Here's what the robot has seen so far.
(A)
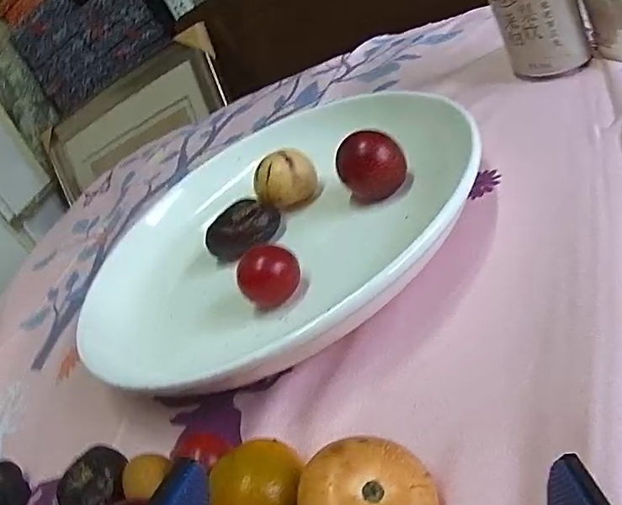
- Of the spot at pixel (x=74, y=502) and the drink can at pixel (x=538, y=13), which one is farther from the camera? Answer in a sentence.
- Given the drink can at pixel (x=538, y=13) and the spot at pixel (x=74, y=502), the farther one from the lens is the drink can at pixel (x=538, y=13).
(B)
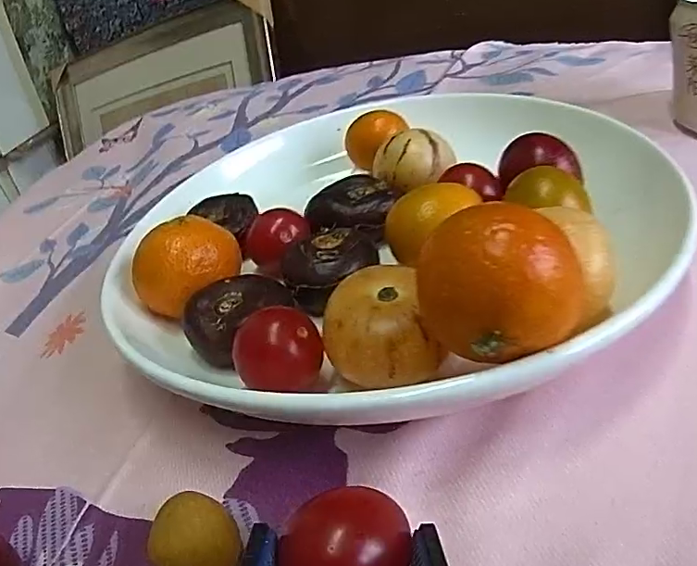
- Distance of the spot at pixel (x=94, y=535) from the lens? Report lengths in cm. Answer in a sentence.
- The spot at pixel (x=94, y=535) lies at roughly 17 centimetres from the camera.
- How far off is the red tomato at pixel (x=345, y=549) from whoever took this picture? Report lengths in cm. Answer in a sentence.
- Relative to the camera, the red tomato at pixel (x=345, y=549) sits at a depth of 10 centimetres.
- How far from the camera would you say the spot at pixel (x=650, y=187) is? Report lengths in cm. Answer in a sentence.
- In this image, the depth of the spot at pixel (x=650, y=187) is roughly 22 centimetres.
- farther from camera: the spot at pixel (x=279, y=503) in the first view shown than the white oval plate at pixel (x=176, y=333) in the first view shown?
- nope
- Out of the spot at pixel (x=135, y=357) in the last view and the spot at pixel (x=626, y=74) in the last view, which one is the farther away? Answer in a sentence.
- Seen from the camera, of the spot at pixel (x=135, y=357) in the last view and the spot at pixel (x=626, y=74) in the last view the further one is the spot at pixel (x=626, y=74) in the last view.
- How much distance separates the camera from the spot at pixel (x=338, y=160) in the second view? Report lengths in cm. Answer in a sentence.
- The distance from the camera to the spot at pixel (x=338, y=160) in the second view is 33 centimetres.
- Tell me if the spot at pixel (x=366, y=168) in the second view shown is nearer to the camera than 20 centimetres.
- nope
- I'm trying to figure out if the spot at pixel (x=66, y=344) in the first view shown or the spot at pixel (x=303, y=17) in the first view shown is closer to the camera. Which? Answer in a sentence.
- Looking at the spot at pixel (x=66, y=344) in the first view shown and the spot at pixel (x=303, y=17) in the first view shown, the camera sits closer to the spot at pixel (x=66, y=344) in the first view shown.
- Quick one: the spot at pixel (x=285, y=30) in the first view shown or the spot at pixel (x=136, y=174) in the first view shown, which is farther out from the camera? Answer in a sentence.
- Of the spot at pixel (x=136, y=174) in the first view shown and the spot at pixel (x=285, y=30) in the first view shown, the one farther from the camera is the spot at pixel (x=285, y=30) in the first view shown.
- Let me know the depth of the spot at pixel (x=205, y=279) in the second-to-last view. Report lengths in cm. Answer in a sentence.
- The distance from the camera to the spot at pixel (x=205, y=279) in the second-to-last view comes out to 32 centimetres.
